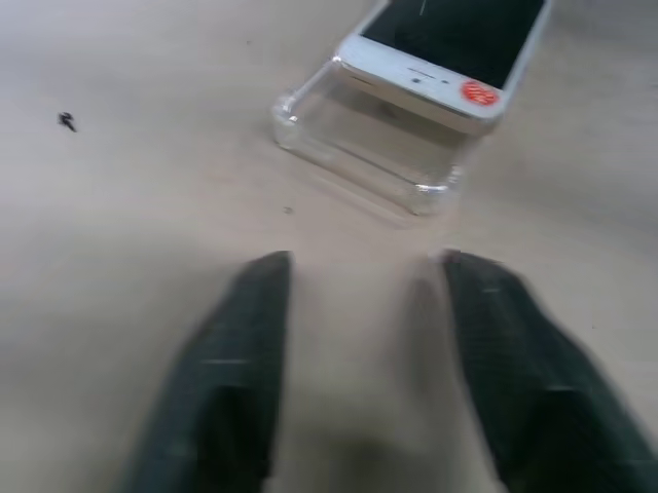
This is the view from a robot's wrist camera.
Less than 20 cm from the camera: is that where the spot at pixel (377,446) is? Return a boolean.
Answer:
true
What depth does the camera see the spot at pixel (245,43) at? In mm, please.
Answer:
148 mm
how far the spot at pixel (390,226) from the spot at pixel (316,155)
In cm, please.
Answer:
3.1 cm
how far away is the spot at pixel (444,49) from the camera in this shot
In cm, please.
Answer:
13.0 cm
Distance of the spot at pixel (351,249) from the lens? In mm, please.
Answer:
109 mm
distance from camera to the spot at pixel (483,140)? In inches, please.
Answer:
5.2 in
